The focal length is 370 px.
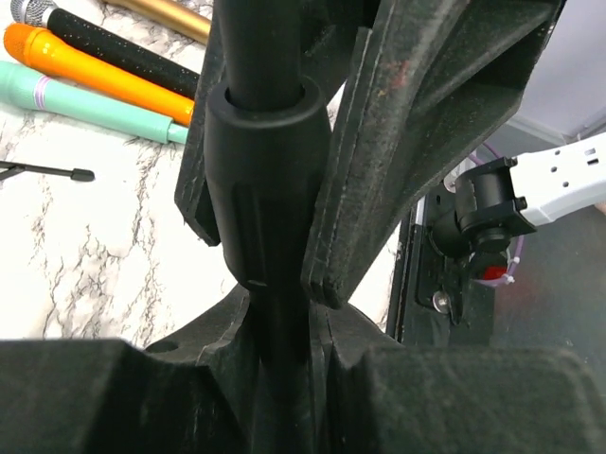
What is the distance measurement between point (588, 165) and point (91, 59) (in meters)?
0.535

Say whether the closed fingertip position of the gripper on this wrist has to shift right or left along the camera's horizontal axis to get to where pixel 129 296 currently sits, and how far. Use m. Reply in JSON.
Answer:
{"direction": "left", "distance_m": 0.176}

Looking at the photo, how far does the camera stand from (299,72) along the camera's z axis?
6.1 centimetres

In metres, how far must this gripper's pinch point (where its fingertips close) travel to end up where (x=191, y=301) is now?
0.278

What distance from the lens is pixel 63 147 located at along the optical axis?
1.376 feet

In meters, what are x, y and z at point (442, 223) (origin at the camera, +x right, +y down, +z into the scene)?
(0.176, -0.010, 0.475)

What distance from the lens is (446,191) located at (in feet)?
1.758

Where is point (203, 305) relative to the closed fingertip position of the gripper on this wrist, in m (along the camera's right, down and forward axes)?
(-0.103, 0.061, 0.248)

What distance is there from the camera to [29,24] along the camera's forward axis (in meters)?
0.425

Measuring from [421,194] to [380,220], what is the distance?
0.057 ft

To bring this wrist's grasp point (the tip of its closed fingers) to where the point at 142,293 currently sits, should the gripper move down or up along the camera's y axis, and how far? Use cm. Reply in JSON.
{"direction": "down", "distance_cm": 4.6}

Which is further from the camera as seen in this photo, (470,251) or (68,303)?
(470,251)

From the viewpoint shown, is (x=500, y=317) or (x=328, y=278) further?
(x=500, y=317)

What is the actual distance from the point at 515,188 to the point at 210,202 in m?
0.366

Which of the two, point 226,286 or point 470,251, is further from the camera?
point 470,251

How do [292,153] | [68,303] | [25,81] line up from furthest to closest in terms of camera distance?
[25,81] > [68,303] > [292,153]

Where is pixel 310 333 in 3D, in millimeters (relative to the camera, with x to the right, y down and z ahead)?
(1, 22, 82)

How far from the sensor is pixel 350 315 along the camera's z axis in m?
0.092

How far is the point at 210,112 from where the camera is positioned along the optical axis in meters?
0.061

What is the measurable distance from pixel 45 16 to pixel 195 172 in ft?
1.675

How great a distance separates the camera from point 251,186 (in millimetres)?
65

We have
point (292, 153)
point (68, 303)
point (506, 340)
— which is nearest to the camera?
point (292, 153)

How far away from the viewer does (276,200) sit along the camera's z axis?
6.7 cm

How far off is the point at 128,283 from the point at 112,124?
0.186 metres

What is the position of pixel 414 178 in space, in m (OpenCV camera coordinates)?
(0.026, -0.013, 0.087)

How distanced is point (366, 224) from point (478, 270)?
457 mm

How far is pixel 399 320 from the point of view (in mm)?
454
